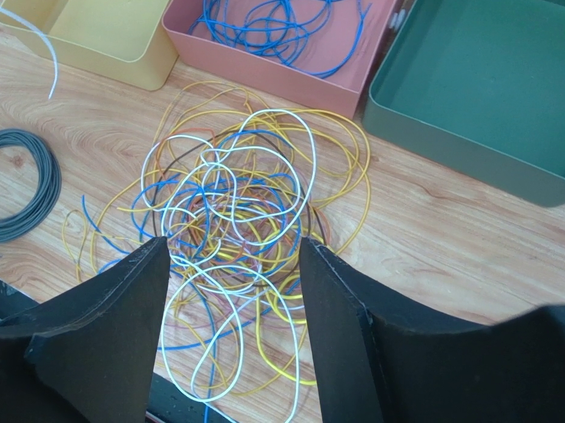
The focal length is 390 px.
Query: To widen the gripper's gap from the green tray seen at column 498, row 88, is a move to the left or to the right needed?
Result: Left
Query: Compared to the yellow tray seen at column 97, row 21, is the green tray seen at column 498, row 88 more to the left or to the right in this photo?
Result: Right
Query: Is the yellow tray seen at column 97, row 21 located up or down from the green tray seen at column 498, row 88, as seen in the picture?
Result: Up
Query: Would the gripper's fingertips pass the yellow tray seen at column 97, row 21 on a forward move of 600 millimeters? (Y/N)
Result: Y
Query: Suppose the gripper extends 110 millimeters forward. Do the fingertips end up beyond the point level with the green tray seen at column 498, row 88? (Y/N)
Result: N
